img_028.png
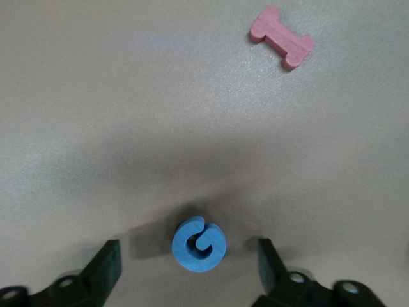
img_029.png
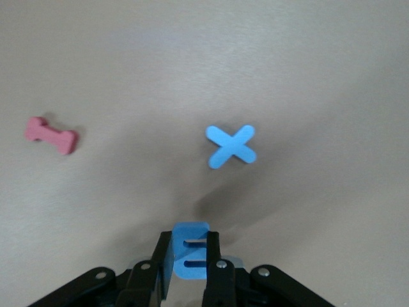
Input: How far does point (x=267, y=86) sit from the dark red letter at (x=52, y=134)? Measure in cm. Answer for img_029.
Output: Approx. 14.7 cm
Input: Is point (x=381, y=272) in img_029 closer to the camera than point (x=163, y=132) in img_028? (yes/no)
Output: No
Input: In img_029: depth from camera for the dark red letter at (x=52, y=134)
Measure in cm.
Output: Approx. 16.5 cm
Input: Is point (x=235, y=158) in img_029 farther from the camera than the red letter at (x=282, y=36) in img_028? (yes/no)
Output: Yes
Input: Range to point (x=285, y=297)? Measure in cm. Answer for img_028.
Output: Approx. 9.3 cm
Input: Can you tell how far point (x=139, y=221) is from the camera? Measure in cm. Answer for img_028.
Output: Approx. 15.4 cm
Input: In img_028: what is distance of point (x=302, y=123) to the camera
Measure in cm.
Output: Approx. 14.0 cm
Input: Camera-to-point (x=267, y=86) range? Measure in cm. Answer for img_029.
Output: Approx. 16.3 cm
